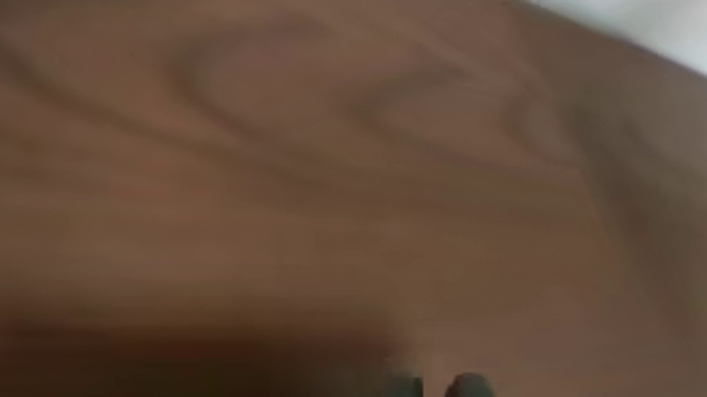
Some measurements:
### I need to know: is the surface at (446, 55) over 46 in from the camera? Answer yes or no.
no

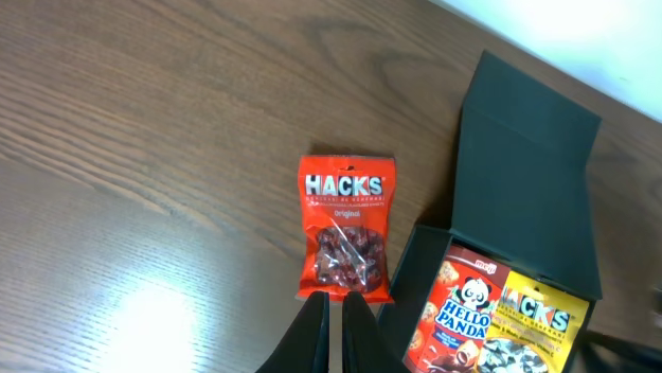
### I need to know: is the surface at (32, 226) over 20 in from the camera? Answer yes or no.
no

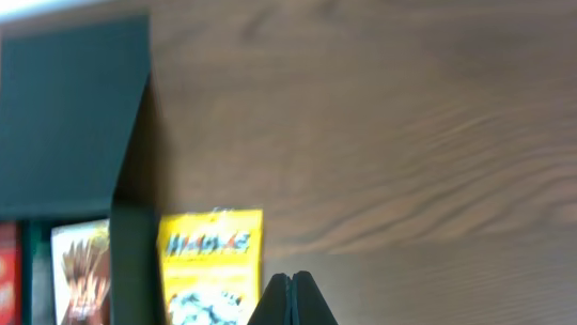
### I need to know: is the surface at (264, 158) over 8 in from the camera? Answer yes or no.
yes

